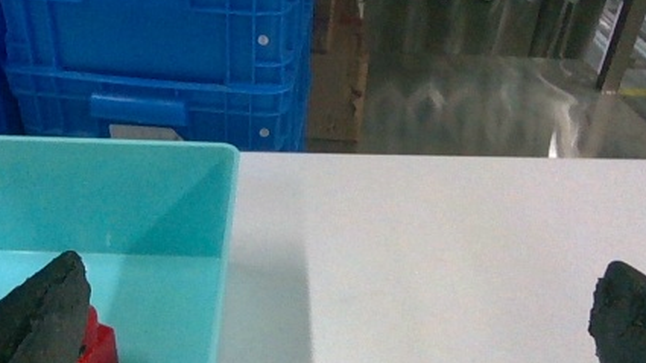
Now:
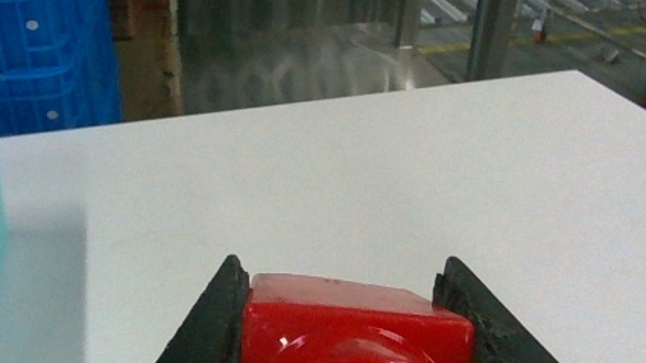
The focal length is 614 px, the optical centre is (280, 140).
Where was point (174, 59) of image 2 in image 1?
[363, 78]
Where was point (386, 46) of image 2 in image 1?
[581, 87]
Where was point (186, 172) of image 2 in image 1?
[409, 223]
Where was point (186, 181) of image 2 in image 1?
[409, 234]
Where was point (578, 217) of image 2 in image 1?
out of view
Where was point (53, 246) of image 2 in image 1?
[275, 288]
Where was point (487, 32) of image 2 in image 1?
out of view
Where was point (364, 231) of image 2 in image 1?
hidden
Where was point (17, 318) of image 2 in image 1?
out of view
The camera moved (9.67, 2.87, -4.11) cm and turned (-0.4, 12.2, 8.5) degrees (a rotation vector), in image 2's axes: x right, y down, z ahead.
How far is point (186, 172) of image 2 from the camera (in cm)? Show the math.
Same point in image 1: (409, 223)
Lens distortion: small
With the camera's turn undone = (409, 223) rotated by (0.4, -12.2, -8.5) degrees = (287, 207)
Parallax in x = 287 − 186 = 101 px
Pixels from centre = 287 − 280 = 7 px
Depth = (focal length × move right − pixels from centre × move ahead) / parallax = (614 × 9.67 − 7 × (-4.11)) / 101 = (5937.38 − (-28.77)) / 101 = 5966.15 / 101 = 59.1 cm
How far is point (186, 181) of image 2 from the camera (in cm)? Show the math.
Same point in image 1: (409, 234)
Lens distortion: small
With the camera's turn undone = (409, 234) rotated by (0.4, -12.2, -8.5) degrees = (289, 217)
Parallax in x = 289 − 186 = 103 px
Pixels from centre = 289 − 280 = 9 px
Depth = (focal length × move right − pixels from centre × move ahead) / parallax = (614 × 9.67 − 9 × (-4.11)) / 103 = (5937.38 − (-36.99)) / 103 = 5974.37 / 103 = 58.0 cm
